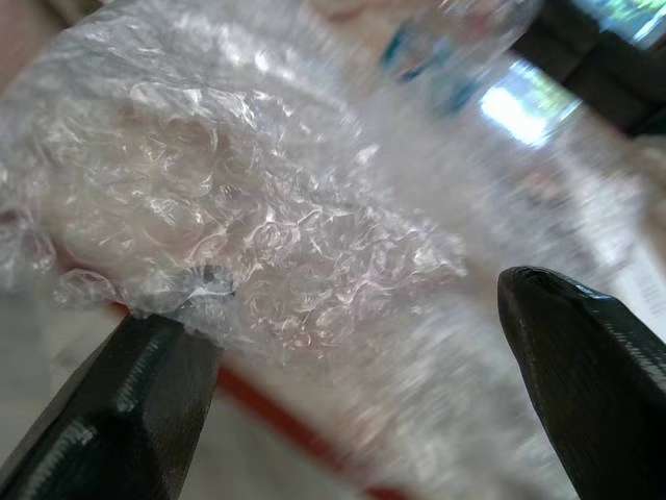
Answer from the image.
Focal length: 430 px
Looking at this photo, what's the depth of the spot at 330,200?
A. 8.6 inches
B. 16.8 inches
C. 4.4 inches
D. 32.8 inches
C.
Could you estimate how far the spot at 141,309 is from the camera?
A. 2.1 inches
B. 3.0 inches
B.
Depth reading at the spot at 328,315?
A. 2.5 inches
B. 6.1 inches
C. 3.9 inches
C.
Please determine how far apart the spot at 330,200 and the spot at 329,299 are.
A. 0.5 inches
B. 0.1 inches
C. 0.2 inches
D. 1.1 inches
D.
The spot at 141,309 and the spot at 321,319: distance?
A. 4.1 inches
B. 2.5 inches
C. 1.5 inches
C.
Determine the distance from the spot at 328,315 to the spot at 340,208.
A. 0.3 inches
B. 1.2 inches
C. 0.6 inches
B.
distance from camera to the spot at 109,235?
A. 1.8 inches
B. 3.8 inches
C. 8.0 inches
B.
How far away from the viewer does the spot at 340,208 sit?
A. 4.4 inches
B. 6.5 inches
A.
